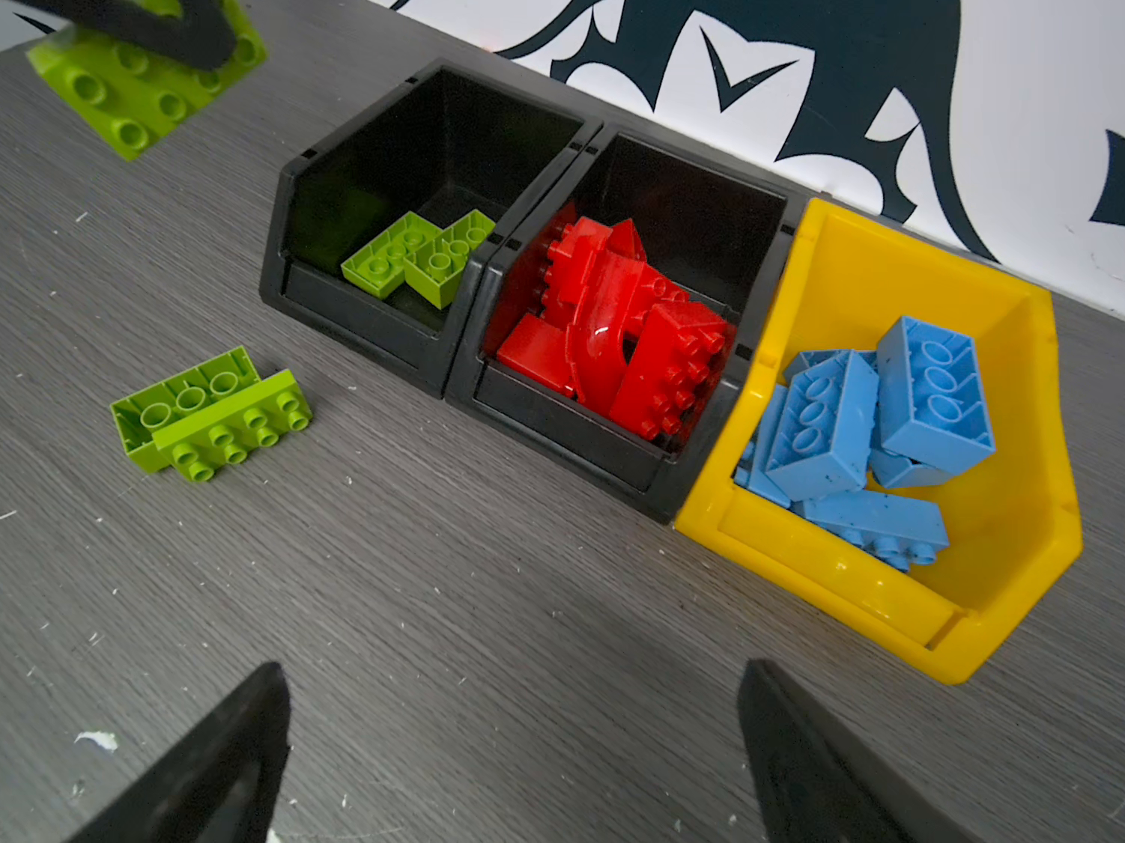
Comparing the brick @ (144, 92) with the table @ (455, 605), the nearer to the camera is the brick.
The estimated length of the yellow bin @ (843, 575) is 18 cm.
